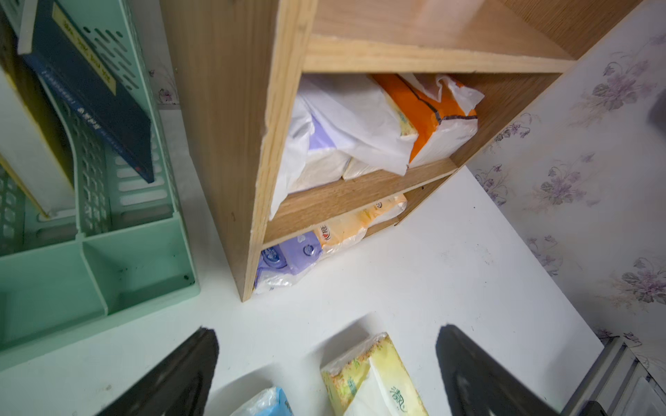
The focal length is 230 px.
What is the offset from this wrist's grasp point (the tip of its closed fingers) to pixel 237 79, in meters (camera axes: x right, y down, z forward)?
(-0.040, -0.101, 0.005)

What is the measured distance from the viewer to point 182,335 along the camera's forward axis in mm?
282

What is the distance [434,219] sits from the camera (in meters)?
0.531

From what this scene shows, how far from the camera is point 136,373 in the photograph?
9.99 inches

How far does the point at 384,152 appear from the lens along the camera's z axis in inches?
7.46

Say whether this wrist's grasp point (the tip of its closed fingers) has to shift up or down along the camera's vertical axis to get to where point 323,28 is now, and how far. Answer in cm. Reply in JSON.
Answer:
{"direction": "up", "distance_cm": 10.5}

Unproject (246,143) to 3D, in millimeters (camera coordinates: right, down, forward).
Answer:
(-41, -29, 115)

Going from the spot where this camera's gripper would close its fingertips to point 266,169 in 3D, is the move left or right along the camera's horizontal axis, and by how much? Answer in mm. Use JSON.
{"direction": "left", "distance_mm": 31}

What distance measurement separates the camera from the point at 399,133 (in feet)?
0.649

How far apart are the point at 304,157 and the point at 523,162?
731 millimetres

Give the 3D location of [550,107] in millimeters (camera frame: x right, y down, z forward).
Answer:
(550, -227, 578)

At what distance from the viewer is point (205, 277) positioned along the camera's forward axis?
32.2 cm

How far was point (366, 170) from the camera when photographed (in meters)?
0.265

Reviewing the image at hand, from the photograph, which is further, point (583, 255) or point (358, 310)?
point (583, 255)

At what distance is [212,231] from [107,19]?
289 millimetres

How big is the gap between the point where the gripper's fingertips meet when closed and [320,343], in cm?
26.8

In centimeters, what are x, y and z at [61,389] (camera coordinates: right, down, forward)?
(-26.7, 17.3, 23.1)

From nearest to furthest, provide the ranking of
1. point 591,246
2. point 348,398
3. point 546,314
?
point 348,398
point 546,314
point 591,246

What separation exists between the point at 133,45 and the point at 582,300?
3.215 feet

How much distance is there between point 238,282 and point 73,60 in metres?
0.296

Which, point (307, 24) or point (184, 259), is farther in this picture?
point (184, 259)

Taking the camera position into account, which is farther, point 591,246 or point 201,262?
point 591,246

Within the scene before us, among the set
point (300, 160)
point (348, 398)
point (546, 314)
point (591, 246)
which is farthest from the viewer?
point (591, 246)

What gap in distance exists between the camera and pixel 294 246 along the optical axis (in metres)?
0.311

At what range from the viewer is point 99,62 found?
1.014 feet

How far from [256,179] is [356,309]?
31.2cm

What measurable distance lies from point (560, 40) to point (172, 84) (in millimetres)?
579
